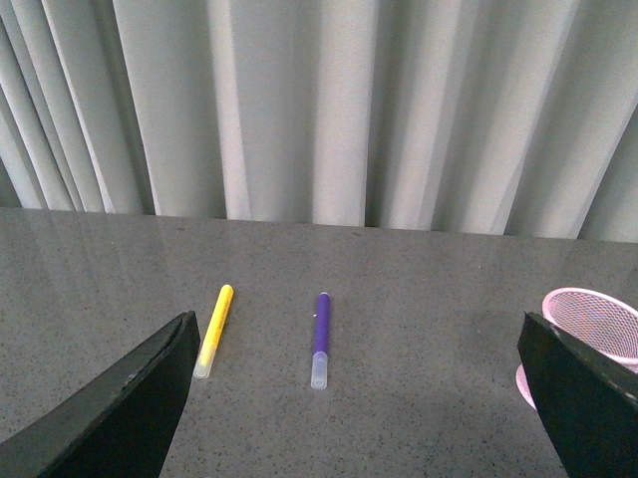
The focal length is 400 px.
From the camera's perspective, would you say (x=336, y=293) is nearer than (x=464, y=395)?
No

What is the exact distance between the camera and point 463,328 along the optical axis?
1.542 ft

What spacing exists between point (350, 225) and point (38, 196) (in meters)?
0.529

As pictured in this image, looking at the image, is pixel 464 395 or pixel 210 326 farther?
pixel 210 326

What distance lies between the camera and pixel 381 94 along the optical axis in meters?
0.583

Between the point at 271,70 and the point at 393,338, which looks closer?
the point at 393,338

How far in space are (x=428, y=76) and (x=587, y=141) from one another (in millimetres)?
261

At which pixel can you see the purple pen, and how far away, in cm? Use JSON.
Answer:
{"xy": [321, 339], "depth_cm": 43.2}

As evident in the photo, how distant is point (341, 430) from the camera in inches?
13.77

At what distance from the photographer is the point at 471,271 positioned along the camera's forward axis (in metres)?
0.572

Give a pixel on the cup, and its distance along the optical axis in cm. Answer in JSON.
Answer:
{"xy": [588, 329], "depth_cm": 35.9}

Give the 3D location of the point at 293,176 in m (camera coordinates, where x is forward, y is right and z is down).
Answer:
(0.655, -0.041, -0.112)

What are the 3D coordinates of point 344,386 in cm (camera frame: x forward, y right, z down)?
(39.0, 2.5, 14.0)

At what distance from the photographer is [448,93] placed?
21.71 inches

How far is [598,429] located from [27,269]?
64.3 centimetres

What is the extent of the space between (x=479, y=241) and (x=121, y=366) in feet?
2.122

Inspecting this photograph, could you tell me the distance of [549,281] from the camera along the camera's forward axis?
1.833ft

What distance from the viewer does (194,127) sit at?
24.11 inches

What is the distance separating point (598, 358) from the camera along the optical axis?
0.081 m
